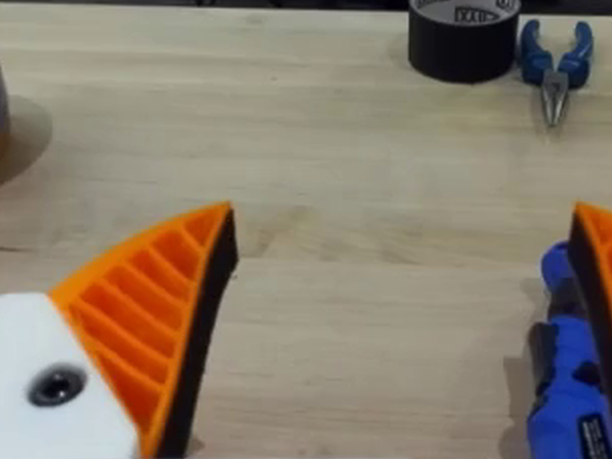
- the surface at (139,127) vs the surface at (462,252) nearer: the surface at (462,252)
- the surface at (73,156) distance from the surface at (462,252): 0.261m
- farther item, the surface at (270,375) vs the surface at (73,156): the surface at (73,156)
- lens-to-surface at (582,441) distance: 0.268m
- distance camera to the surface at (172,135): 0.507m
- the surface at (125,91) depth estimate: 0.553m
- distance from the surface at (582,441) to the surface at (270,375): 0.146m
